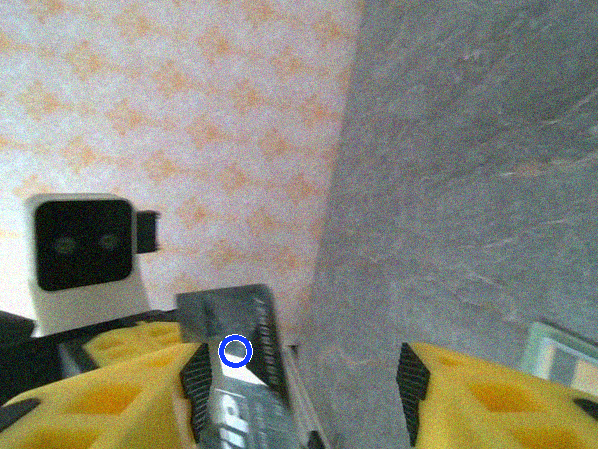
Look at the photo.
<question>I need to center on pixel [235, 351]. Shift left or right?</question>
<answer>left</answer>
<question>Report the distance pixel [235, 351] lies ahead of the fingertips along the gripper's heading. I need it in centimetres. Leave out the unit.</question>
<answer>0.5</answer>
